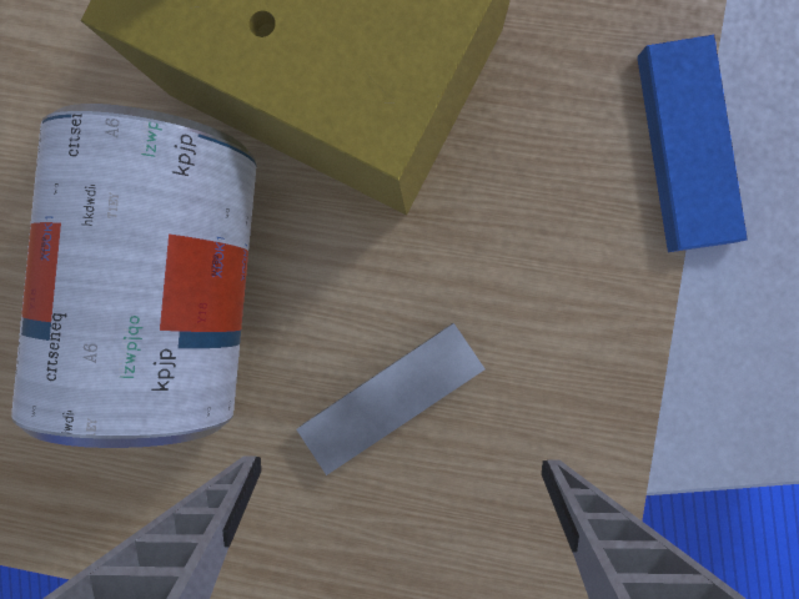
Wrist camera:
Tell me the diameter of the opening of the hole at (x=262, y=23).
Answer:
About 0.9 centimeters
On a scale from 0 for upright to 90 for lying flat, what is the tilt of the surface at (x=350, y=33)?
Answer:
About 90°
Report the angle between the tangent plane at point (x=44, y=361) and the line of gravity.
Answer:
About 73°
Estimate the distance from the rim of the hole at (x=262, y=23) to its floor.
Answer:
About 0.8 centimeters
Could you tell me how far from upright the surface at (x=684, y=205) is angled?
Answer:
About 90°
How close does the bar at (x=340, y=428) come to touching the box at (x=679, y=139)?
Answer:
About 9.3 centimeters
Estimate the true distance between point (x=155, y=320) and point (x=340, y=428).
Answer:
About 8.9 centimeters
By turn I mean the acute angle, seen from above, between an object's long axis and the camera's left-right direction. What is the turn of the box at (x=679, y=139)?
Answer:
About 82°
